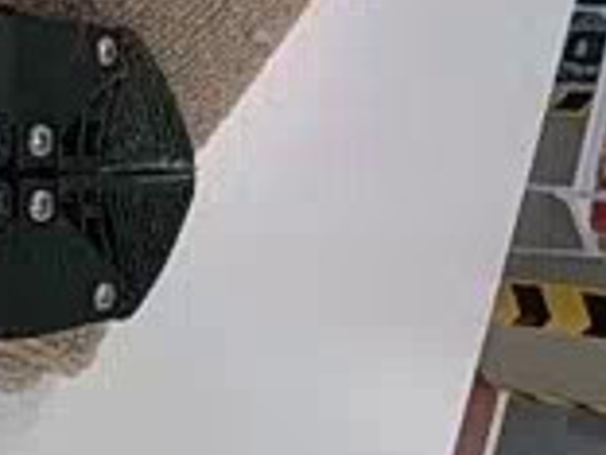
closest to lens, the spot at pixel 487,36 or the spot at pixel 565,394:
the spot at pixel 487,36
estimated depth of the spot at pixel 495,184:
44.7 cm
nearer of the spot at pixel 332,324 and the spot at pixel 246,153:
the spot at pixel 246,153
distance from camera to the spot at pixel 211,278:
26.2 cm
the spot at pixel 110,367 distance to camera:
23.3 cm
